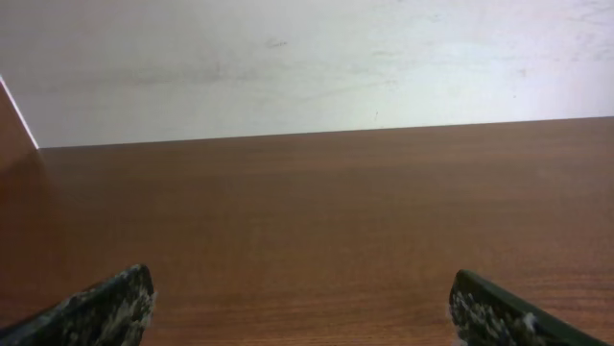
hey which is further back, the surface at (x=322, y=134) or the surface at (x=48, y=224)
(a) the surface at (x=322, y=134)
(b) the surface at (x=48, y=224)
(a)
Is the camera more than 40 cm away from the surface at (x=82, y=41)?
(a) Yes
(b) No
(a)
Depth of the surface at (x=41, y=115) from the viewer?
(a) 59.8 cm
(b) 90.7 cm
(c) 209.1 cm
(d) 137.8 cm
(a)
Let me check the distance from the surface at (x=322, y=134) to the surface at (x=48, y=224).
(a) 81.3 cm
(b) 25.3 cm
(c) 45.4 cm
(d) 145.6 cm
(c)
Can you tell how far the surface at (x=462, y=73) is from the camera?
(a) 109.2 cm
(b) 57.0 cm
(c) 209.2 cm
(b)
